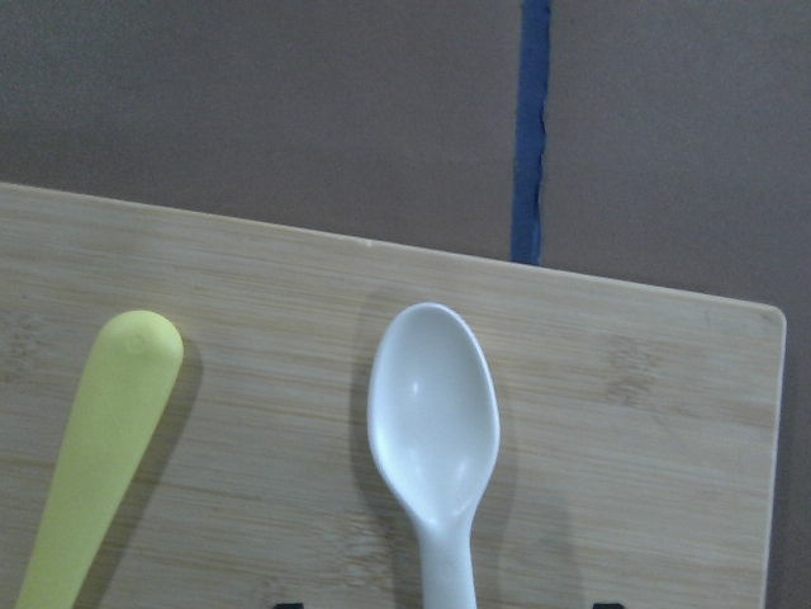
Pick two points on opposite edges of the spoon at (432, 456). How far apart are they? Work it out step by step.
True size ~ 3.2 cm
Edges: (373, 456), (496, 456)
Size in pixels = 496 - 373 = 123 px
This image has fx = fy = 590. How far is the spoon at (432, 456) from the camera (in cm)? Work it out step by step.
Depth = focal length * true size / size in pixels = 590 * 3.2 / 123 = 15.3 cm
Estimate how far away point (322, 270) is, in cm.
16.5
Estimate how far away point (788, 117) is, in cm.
18.8
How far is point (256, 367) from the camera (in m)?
0.161
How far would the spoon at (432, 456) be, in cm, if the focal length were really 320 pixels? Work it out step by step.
Depth = focal length * true size / size in pixels = 320 * 3.2 / 123 = 8.3 cm
